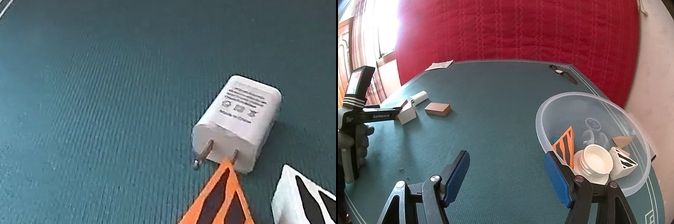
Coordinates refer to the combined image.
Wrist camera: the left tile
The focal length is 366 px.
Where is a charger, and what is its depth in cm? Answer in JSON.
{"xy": [237, 121], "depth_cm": 15.5}
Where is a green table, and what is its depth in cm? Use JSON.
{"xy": [68, 97], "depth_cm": 21.5}
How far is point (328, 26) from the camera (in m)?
0.243
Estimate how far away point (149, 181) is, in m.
0.166
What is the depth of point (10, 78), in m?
0.237
